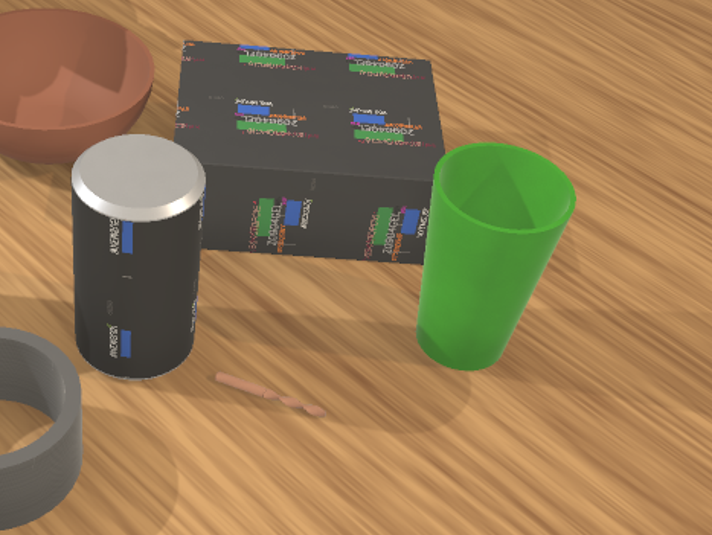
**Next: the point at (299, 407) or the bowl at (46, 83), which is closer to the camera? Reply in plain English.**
Going with the point at (299, 407).

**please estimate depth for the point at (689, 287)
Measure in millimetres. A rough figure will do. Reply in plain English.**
I'd say 779 mm.

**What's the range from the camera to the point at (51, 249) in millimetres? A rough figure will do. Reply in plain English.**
I'd estimate 721 mm.

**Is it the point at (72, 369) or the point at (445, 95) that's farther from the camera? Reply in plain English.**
The point at (445, 95), it's more distant.

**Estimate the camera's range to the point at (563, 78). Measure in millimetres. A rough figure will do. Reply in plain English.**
Maybe 936 mm.

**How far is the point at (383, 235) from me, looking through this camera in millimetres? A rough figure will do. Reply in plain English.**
I'd estimate 739 mm.

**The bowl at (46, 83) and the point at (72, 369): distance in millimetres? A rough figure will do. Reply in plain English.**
Approximately 301 mm.

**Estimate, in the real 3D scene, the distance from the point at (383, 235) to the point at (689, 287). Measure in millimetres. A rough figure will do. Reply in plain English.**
They're about 198 mm apart.

